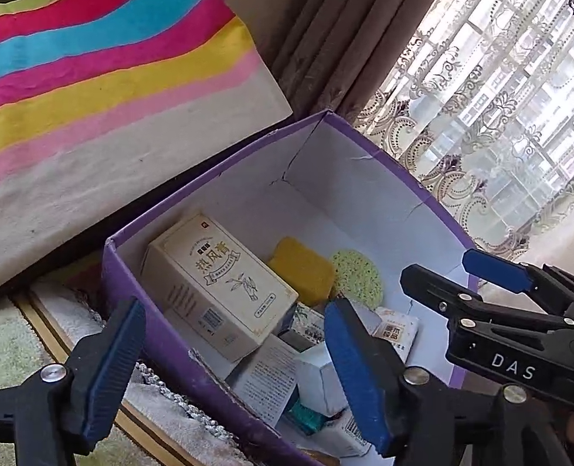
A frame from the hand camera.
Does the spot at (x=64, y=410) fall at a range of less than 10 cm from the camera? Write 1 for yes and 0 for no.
1
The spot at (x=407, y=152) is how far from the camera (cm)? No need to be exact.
104 cm
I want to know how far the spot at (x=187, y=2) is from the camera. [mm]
331 mm
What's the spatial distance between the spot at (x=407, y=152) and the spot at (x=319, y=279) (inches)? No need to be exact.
32 in
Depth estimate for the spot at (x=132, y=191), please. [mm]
206 mm
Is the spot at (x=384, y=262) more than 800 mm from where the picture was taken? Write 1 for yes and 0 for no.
0
